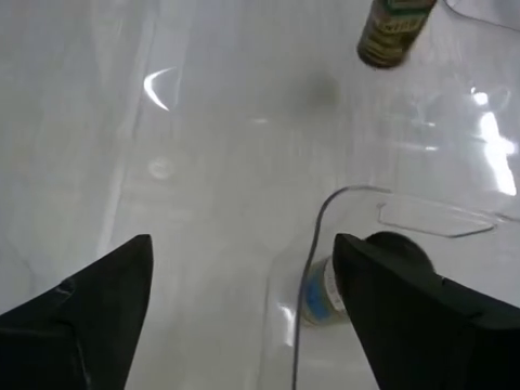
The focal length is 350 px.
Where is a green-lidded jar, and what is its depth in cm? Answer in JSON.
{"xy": [397, 21], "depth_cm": 28.8}
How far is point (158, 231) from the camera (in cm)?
27.9
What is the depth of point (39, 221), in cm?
26.3
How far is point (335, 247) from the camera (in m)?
0.11
